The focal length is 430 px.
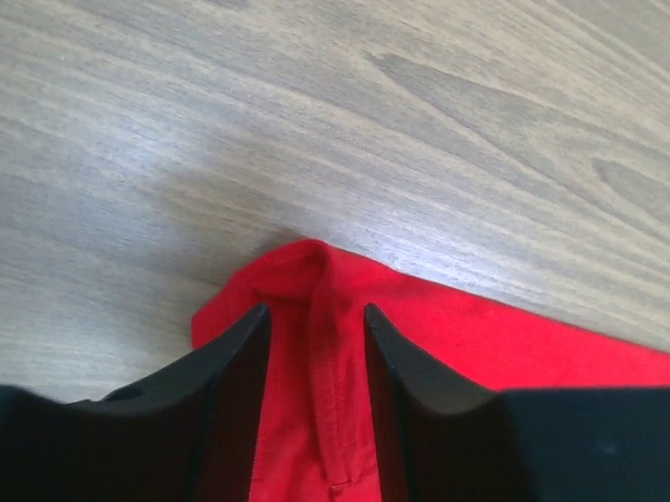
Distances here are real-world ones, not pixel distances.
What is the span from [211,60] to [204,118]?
0.021m

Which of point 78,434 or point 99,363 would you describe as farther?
point 99,363

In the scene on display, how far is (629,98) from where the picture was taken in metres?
0.211

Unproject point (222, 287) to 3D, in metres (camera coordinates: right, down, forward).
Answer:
(-0.044, 0.014, 0.168)

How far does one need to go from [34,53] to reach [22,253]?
0.221 feet

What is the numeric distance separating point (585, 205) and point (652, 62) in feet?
0.254

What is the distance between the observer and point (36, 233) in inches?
5.88

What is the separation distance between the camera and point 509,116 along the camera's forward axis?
0.635 feet

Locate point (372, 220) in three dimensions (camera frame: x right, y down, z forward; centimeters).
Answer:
(1.6, -1.3, 18.2)

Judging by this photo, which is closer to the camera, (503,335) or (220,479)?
(220,479)

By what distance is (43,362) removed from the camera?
0.154 metres

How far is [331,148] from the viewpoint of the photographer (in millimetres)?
173

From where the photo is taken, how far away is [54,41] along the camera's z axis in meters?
0.144

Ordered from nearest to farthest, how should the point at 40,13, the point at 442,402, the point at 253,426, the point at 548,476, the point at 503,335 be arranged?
the point at 548,476 < the point at 442,402 < the point at 253,426 < the point at 40,13 < the point at 503,335

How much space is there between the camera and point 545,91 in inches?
7.77

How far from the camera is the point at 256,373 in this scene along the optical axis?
0.117 m

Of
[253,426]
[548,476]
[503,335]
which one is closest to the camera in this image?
[548,476]

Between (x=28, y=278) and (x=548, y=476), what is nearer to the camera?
(x=548, y=476)

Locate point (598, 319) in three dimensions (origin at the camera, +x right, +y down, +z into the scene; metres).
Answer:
(0.137, 0.035, 0.222)

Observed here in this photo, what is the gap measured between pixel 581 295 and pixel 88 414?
23.0cm

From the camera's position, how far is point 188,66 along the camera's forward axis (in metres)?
0.156

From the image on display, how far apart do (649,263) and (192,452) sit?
249 millimetres

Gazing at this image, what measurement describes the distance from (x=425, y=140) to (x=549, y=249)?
83mm
